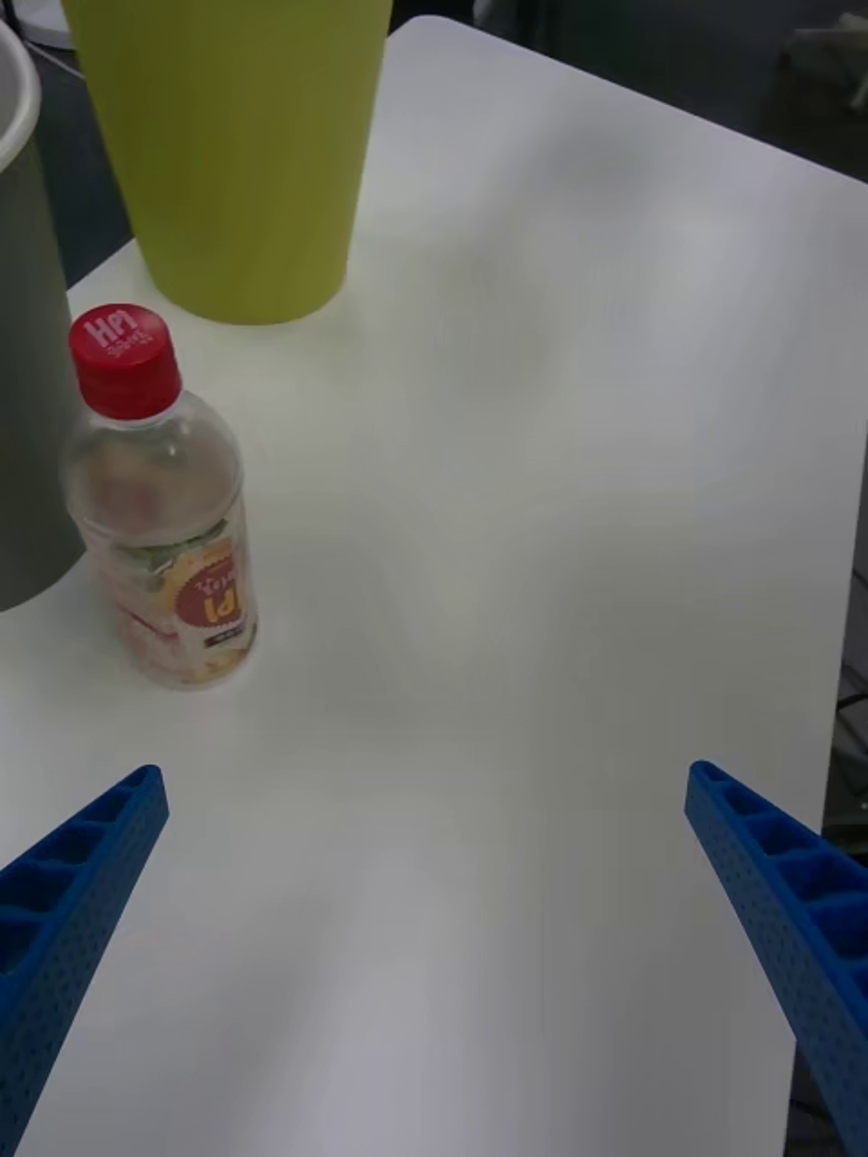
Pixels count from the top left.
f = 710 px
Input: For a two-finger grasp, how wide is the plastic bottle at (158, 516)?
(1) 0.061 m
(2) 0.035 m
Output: 1
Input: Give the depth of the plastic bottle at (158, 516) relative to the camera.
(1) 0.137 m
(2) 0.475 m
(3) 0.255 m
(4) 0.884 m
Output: 3
